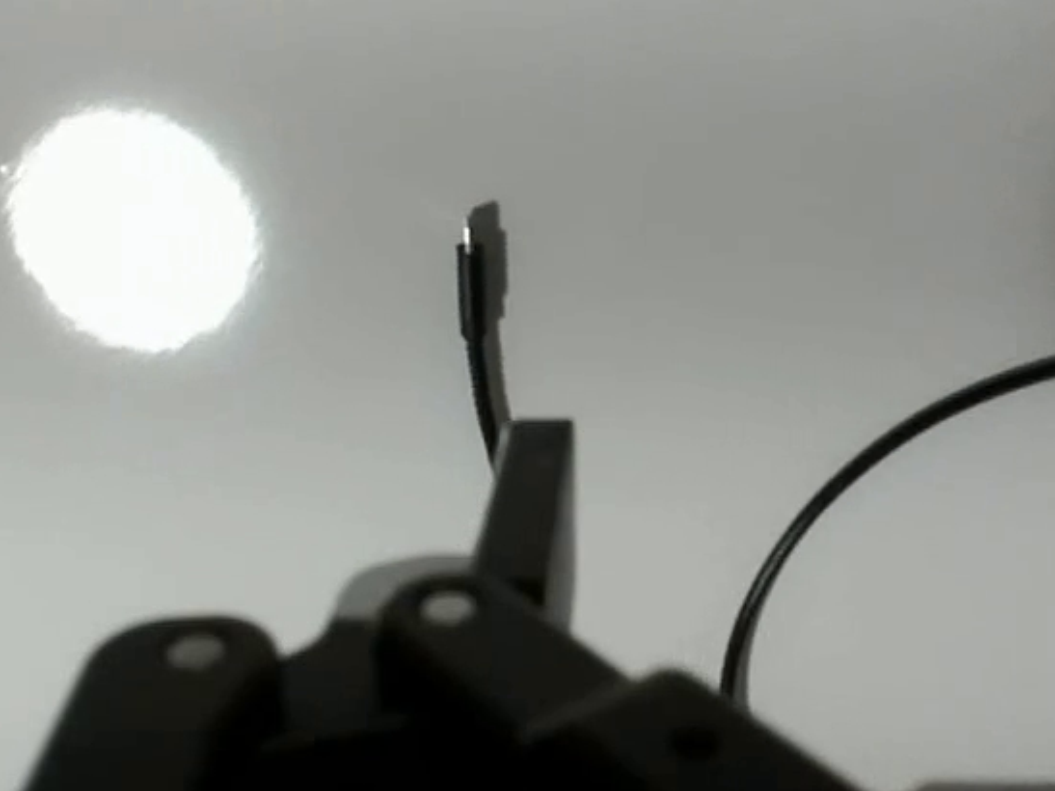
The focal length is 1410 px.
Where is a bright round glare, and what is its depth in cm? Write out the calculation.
Position in the image: (130, 209)
Opposite edges: (40, 136), (225, 320)
Apparent size = √((225 − 40)² + (320 − 136)²) = 261 px
Physical size ≈ 5.3 cm
Depth = focal length × physical size ÷ apparent size = 1410 × 5.3 ÷ 261 = 28.6 cm
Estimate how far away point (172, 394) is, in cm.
31.5
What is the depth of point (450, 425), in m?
0.31
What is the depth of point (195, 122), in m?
0.29
